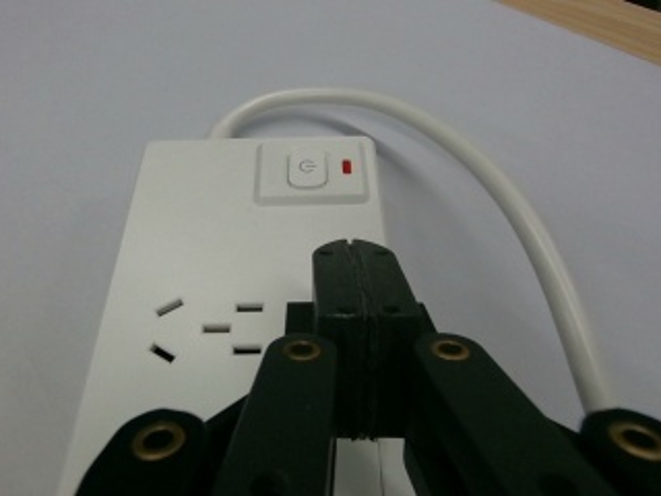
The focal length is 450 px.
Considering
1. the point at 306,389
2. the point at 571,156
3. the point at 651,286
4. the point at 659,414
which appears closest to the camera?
the point at 306,389

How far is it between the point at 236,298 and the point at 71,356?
6.3 centimetres

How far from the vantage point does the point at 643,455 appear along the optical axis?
54 mm

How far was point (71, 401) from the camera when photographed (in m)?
0.136

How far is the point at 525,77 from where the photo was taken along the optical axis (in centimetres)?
22.8

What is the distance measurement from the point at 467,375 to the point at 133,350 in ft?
0.305

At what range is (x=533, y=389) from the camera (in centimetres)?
14.3

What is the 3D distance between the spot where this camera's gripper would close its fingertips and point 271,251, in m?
0.035

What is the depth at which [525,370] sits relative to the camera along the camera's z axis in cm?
14.7

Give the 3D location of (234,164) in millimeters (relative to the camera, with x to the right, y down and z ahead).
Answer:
(-34, -30, 158)

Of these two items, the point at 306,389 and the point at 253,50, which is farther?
the point at 253,50

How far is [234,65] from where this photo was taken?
231 mm

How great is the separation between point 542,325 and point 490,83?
0.422ft

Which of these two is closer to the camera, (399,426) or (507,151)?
(399,426)

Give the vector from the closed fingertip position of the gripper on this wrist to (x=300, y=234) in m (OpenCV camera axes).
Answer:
(-0.014, -0.011, 0.030)

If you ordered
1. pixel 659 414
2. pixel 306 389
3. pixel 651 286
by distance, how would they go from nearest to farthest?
pixel 306 389 → pixel 659 414 → pixel 651 286

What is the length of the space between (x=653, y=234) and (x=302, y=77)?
0.550 feet

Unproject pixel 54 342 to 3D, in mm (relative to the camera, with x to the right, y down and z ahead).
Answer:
(-93, 32, 146)

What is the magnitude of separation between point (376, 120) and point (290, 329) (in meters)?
0.146

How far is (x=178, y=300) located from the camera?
12.9 centimetres

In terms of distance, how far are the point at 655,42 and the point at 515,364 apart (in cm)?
25.5

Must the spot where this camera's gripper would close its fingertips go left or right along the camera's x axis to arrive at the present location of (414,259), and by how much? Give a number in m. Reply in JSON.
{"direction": "right", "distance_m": 0.027}

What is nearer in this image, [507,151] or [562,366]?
[562,366]

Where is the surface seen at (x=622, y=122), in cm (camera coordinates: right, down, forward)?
(13.4, -5.8, 21.1)

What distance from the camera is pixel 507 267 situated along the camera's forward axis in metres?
0.168

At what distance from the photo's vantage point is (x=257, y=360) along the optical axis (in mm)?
120

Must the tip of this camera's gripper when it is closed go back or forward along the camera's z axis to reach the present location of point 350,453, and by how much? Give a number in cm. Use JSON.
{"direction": "back", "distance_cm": 1.9}
